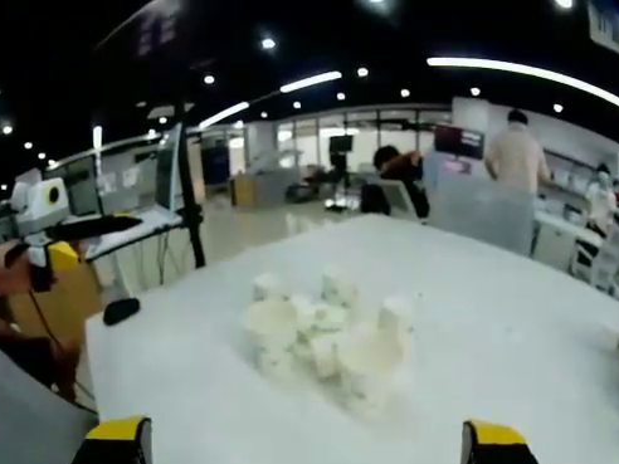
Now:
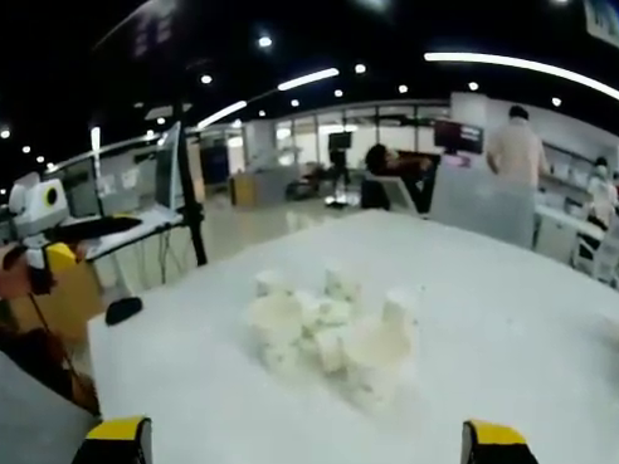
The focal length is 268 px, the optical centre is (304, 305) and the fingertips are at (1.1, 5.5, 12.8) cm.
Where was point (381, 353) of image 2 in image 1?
[374, 360]
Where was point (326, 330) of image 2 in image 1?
[321, 335]
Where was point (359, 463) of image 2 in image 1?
out of view
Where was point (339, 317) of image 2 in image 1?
[334, 323]
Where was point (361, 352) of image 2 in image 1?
[355, 359]
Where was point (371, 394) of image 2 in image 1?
[364, 401]
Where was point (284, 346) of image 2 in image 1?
[280, 351]
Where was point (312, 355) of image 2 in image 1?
[307, 360]
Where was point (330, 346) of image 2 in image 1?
[324, 352]
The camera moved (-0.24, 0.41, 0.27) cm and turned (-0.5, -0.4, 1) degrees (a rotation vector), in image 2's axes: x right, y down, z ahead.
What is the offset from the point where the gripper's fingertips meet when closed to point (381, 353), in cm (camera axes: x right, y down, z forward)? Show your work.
Match in image 1: (374, 360)
Lens distortion: small
With the camera's turn undone = (374, 360) rotated by (0.5, 0.4, -1) degrees = (377, 356)
Shift in x = 377 - 381 = -4 px, too small to triangulate
Depth ~ 25.5 cm
Right of the camera ~ 7.6 cm
Down from the camera ~ 4.7 cm
From the fingertips = (right, down, depth) - fingertips = (7.6, 4.7, 25.5) - (1.1, 5.5, 12.8) = (6.5, -0.8, 12.7) cm
If I closed now, would that point be between the fingertips? no
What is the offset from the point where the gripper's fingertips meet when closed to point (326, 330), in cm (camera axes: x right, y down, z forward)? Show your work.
Match in image 1: (321, 335)
Lens distortion: small
With the camera's turn undone = (321, 335) rotated by (0.5, 0.4, -1) degrees = (323, 332)
Shift in x = 323 - 326 = -3 px, too small to triangulate
Depth ~ 33.3 cm
Right of the camera = (x - centre x) * depth / focal length = (326 - 304) * 33.3 / 268 = 2.7 cm
Down from the camera = (y - centre y) * depth / focal length = (330 - 305) * 33.3 / 268 = 3.1 cm
From the fingertips = (right, down, depth) - fingertips = (2.7, 3.1, 33.3) - (1.1, 5.5, 12.8) = (1.6, -2.4, 20.5) cm
If I closed now, would that point be between the fingertips? no
